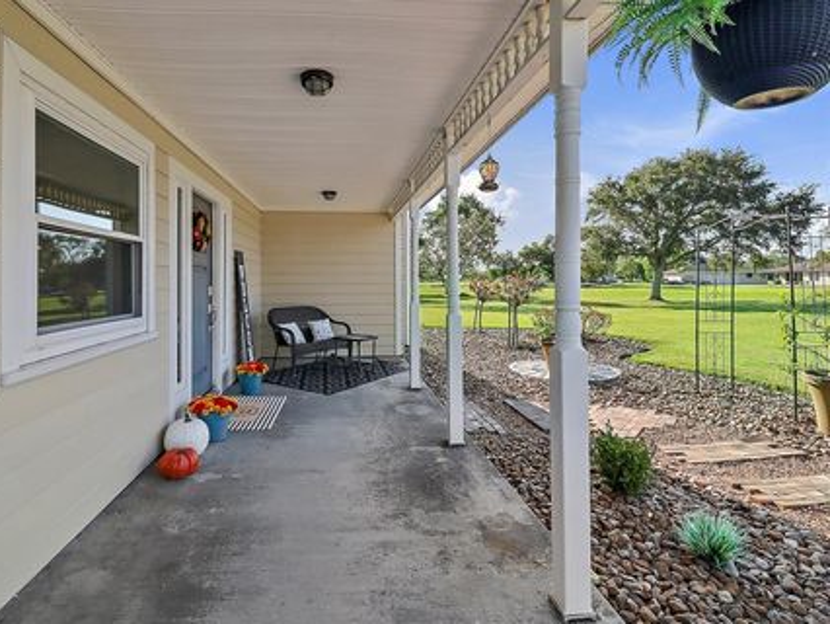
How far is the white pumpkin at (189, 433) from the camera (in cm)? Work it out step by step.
Opposite edges: (162, 436), (210, 436)
Physical span ≈ 33.7 cm
Span in pixels = 210 − 162 = 48 px
Focal length ≈ 480 px
Distance from the camera = focal length × physical span ÷ span in pixels = 480 × 33.7 ÷ 48 = 337.0 cm
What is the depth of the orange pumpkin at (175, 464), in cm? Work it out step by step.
Opposite edges: (155, 464), (199, 464)
Physical span ≈ 28.4 cm
Span in pixels = 199 − 155 = 44 px
Distance from the camera = focal length × physical span ÷ span in pixels = 480 × 28.4 ÷ 44 = 309.8 cm
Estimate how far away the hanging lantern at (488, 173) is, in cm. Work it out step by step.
Opposite edges: (489, 155), (488, 192)
Physical span ≈ 35.3 cm
Span in pixels = √((489 − 488)² + (192 − 155)²) = 37 px
Distance from the camera = focal length × physical span ÷ span in pixels = 480 × 35.3 ÷ 37 = 457.9 cm
